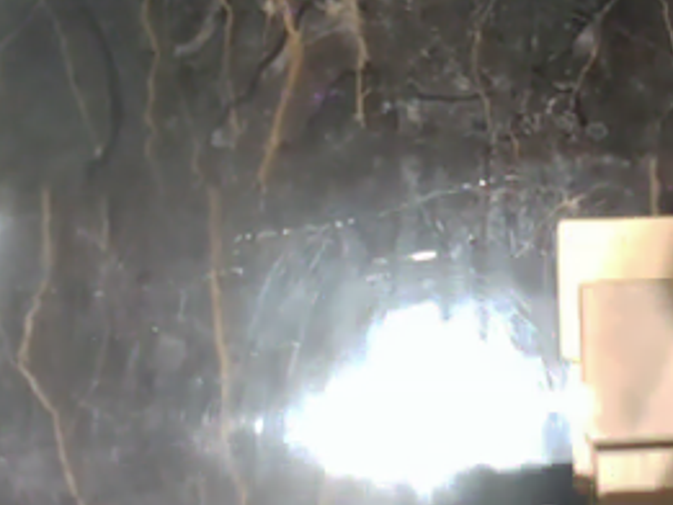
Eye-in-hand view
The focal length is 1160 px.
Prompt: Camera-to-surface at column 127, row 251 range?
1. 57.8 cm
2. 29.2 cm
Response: 2. 29.2 cm

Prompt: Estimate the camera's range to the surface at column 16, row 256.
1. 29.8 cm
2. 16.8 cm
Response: 1. 29.8 cm

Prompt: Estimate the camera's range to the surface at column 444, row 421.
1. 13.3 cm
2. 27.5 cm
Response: 2. 27.5 cm

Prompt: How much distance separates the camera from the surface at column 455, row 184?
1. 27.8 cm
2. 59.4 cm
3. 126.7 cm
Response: 1. 27.8 cm

